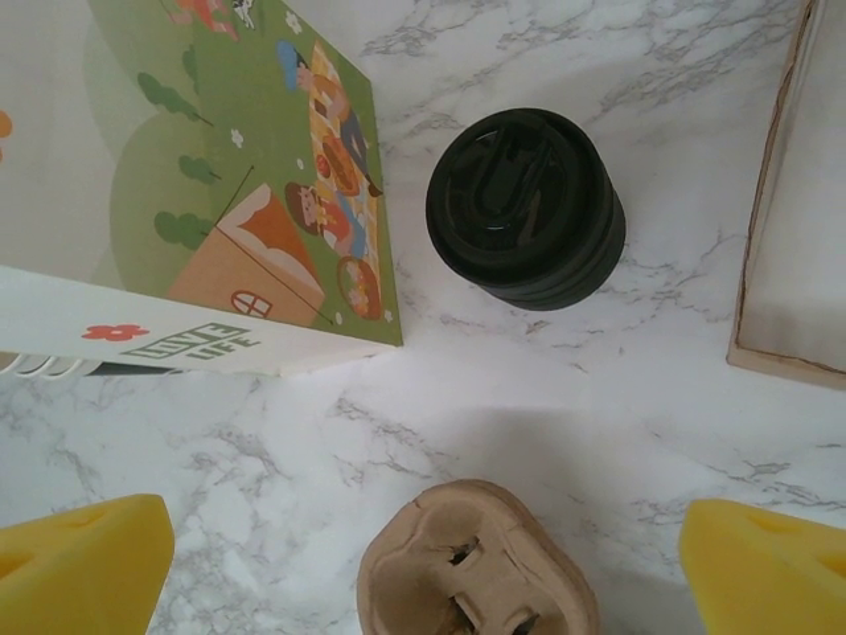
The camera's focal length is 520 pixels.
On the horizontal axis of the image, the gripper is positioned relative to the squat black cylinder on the left.
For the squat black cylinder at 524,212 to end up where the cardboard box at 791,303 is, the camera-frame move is 11.5 cm to the right, 4.3 cm down and 1.4 cm back.
